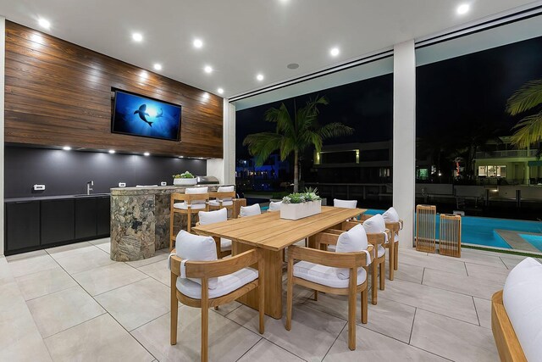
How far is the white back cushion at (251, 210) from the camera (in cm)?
317.4
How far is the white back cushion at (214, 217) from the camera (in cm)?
269.5
